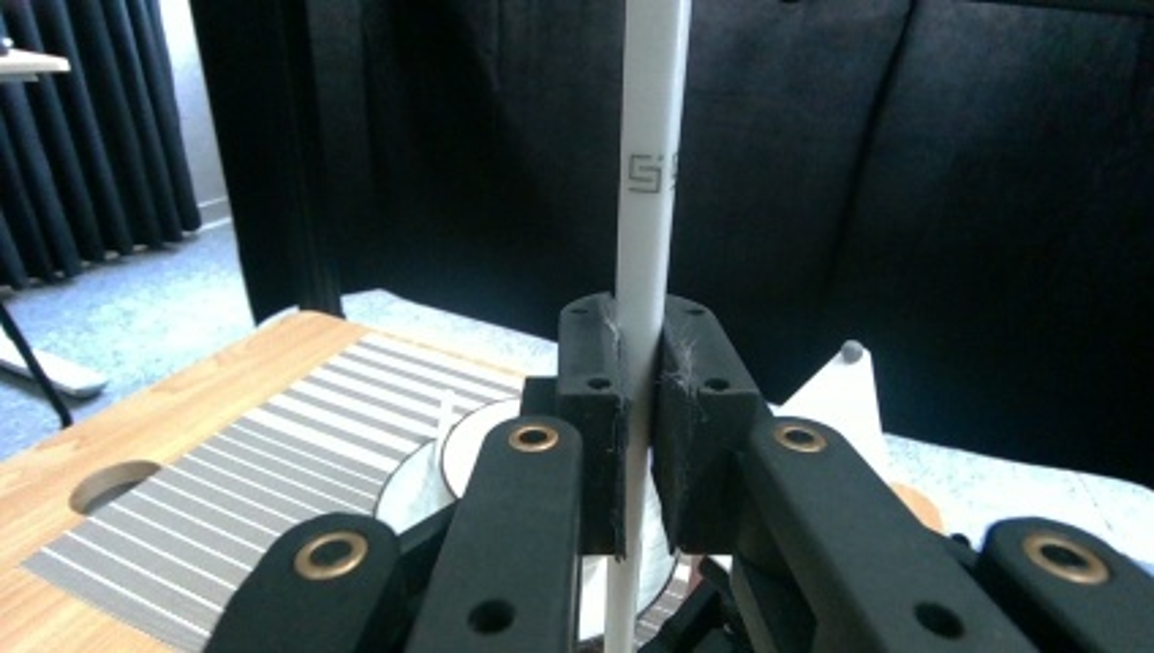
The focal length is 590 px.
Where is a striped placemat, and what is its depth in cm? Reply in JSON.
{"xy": [161, 550], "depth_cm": 33.9}
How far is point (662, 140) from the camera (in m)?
0.080
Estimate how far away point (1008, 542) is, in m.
0.056
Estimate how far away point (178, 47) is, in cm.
207.7
